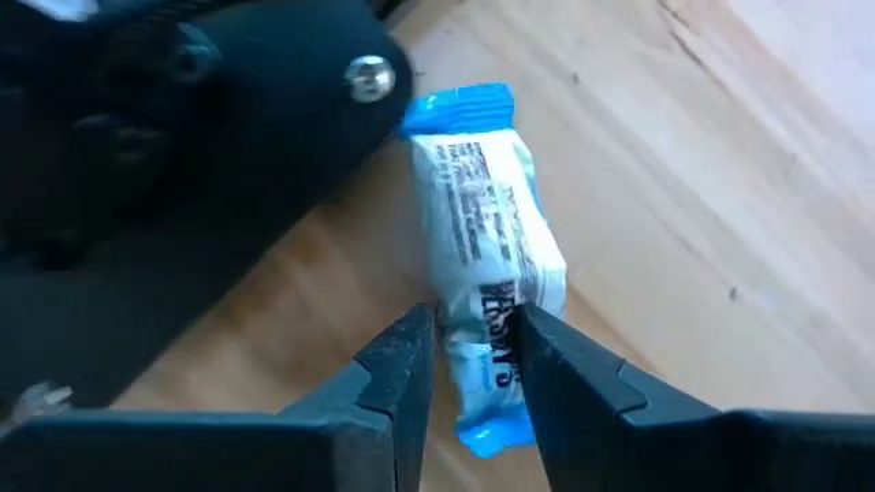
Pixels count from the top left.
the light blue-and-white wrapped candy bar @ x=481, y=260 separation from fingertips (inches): 0.7
